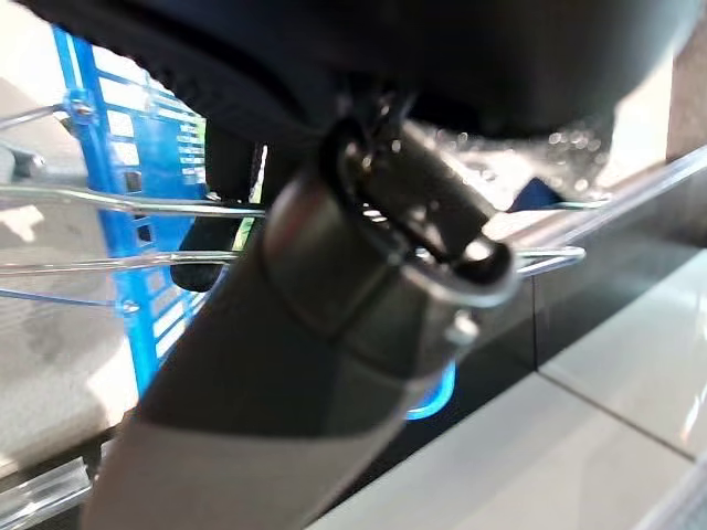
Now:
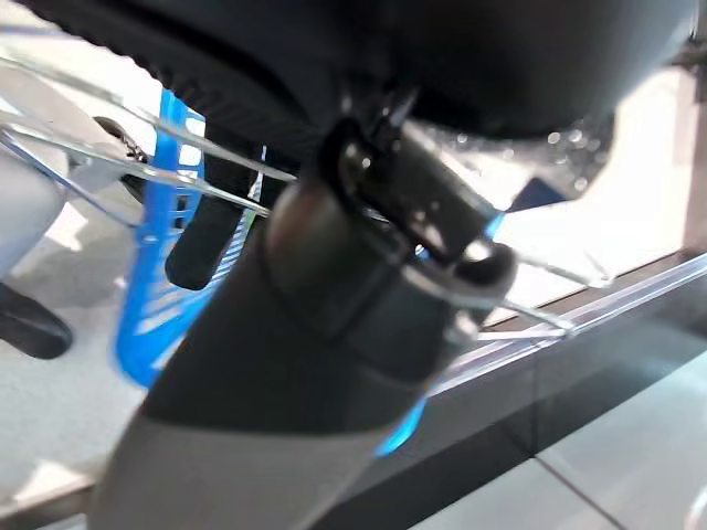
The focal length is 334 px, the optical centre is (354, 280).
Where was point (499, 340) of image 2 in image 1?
hidden
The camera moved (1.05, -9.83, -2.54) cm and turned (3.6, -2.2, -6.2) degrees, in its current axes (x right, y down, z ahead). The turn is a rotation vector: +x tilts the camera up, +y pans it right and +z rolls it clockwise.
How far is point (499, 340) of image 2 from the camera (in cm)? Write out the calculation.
Match in image 1: hidden, so can't triangulate
Depth by eye ≈ 69.4 cm
